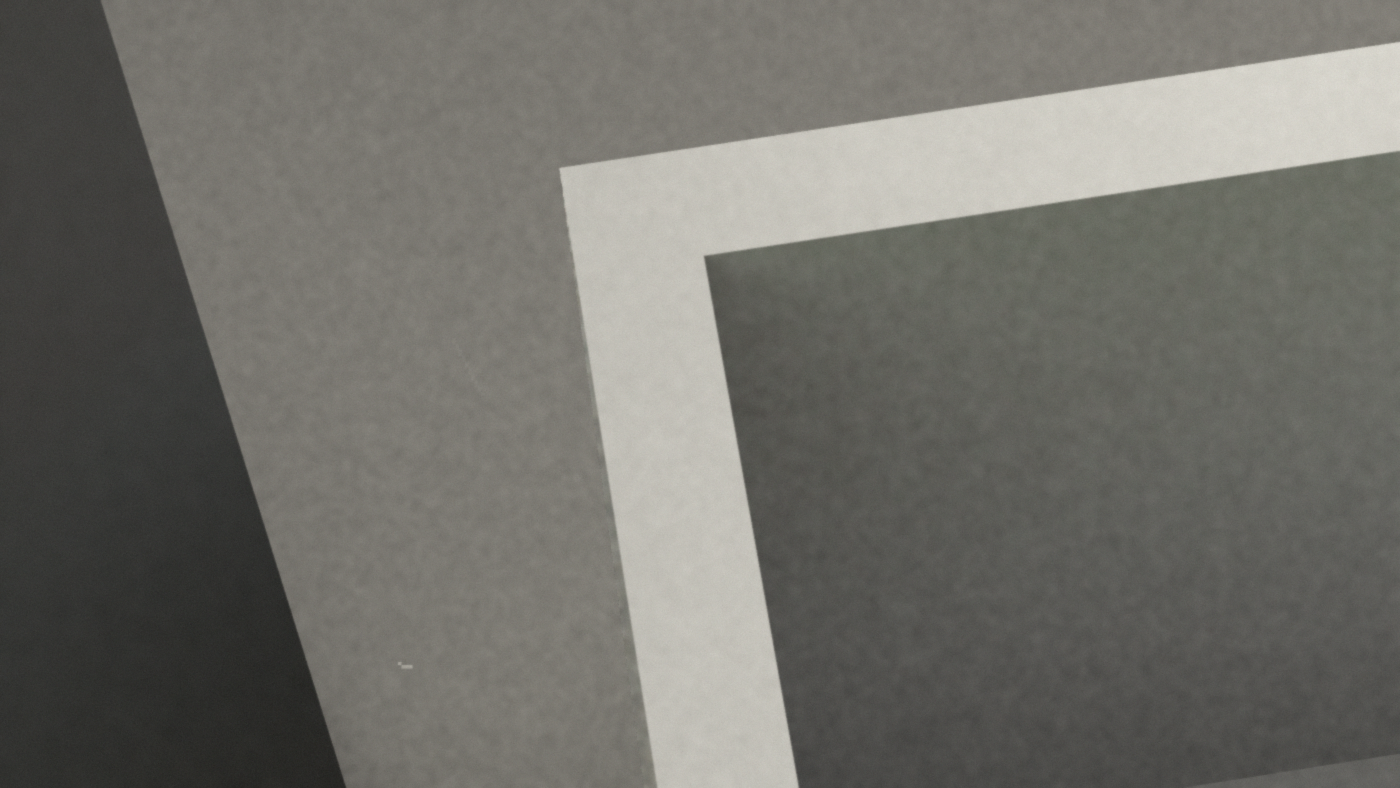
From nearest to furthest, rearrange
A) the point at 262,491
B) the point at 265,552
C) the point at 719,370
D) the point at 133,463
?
the point at 719,370 → the point at 133,463 → the point at 265,552 → the point at 262,491

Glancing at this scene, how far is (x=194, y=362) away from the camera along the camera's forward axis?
41.8 cm

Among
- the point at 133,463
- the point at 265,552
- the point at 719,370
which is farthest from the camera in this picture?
the point at 265,552

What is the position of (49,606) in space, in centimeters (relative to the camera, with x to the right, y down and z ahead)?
(-7.6, 2.5, 43.4)

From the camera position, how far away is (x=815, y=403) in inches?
16.79

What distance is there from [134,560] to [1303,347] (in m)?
0.139

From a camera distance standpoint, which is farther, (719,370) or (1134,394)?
(1134,394)

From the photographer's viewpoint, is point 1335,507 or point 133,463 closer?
point 133,463

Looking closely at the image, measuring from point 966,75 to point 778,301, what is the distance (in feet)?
0.692

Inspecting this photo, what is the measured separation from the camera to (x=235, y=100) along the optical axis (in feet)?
2.010

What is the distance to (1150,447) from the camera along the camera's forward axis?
0.449m

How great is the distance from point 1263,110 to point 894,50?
0.705 ft

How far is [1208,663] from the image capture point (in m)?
0.506

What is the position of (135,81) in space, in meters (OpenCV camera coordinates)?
(-0.093, -0.052, 0.615)

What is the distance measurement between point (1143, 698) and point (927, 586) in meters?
0.055

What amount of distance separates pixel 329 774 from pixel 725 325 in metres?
0.137

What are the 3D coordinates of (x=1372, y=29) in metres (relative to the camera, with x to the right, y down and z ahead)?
(0.110, -0.060, 0.610)

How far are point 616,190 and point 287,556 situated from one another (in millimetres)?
186

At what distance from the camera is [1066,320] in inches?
16.48

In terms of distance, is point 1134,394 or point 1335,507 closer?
point 1134,394

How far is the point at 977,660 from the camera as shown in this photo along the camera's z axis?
1.620 feet

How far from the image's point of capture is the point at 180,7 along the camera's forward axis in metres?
0.622

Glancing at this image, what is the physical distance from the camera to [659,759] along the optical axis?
367 mm
